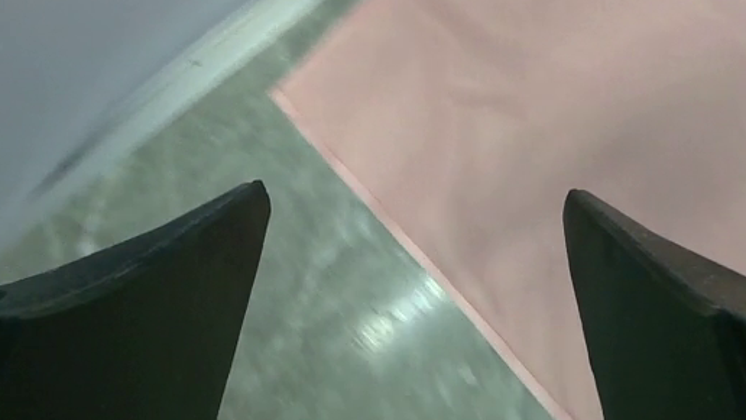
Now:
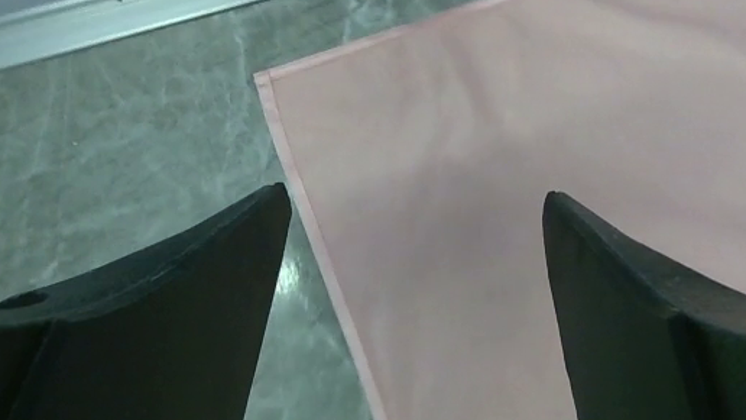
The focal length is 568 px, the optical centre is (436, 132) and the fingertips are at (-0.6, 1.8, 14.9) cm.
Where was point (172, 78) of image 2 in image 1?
[247, 108]
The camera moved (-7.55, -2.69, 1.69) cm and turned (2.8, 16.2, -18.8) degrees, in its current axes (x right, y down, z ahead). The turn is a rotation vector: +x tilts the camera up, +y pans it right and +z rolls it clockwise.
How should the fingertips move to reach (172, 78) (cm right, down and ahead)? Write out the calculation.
Same point in image 1: (247, 108)
Lens distortion: small
Without the rotation = (247, 108) rotated by (-2.8, -16.2, 18.8) degrees = (66, 37)
Disparity in x = 66 - 172 = -106 px
Pixels from centre = 66 - 436 = -370 px
Depth = (focal length × move right - pixels from centre × move ahead) / disparity = (568 × (-7.55) - (-370) × 1.69) / (-106) = (-4288.4 - (-625.3)) / (-106) = -3663.1 / (-106) = 34.6 cm
Right of the camera = (x - centre x) × depth / focal length = (172 - 436) × 34.6 / 568 = -16.1 cm
Down from the camera = (y - centre y) × depth / focal length = (78 - 132) × 34.6 / 568 = -3.3 cm
Offset = (right, down, depth) - fingertips = (-16.1, -3.3, 34.6) - (-0.6, 1.8, 14.9) = (-15.5, -5.1, 19.7) cm
Between the fingers? no
